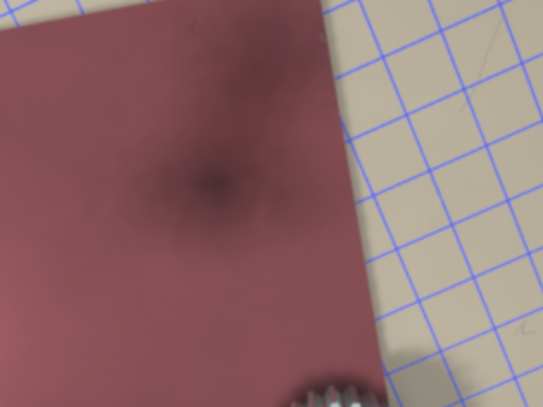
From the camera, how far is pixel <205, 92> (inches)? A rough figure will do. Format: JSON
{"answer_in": 9}
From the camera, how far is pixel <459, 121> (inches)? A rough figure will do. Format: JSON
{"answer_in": 10}
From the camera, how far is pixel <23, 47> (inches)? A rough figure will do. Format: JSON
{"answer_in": 9}
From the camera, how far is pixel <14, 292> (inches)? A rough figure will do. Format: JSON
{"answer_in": 10}
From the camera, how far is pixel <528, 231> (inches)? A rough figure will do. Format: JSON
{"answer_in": 10}
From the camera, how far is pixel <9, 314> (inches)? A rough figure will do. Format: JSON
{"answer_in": 10}
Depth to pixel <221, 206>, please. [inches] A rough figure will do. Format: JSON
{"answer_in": 10}
